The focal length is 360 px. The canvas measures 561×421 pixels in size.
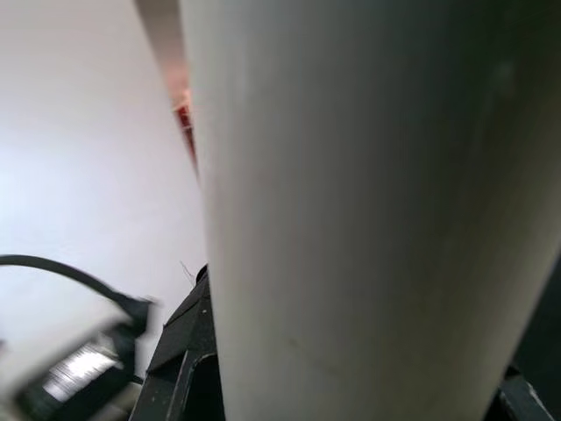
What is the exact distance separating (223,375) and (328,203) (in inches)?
1.54

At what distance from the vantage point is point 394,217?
0.04m

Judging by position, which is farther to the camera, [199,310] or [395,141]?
[199,310]

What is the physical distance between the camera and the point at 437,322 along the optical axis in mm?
49

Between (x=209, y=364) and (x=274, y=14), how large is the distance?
56mm

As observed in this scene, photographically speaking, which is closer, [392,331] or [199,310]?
[392,331]

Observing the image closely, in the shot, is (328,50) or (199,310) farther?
(199,310)

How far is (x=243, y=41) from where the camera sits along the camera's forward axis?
1.69 inches

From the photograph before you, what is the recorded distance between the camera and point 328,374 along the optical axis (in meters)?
0.06

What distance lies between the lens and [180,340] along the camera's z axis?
2.62 inches

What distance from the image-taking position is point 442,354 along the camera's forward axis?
5.2 cm

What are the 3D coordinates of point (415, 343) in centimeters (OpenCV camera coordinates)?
(1.9, 1.9, 5.0)

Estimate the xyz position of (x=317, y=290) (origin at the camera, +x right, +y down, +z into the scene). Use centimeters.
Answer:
(0.5, 1.1, 4.9)

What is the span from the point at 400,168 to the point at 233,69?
0.080ft

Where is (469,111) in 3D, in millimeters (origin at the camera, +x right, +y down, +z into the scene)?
(20, -10, 38)

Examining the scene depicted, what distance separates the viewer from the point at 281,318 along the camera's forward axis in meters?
0.05

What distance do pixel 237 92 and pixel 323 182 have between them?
0.64 inches

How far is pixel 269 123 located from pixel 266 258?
19 millimetres

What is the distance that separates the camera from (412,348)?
0.05 m

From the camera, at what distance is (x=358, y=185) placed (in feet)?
0.14
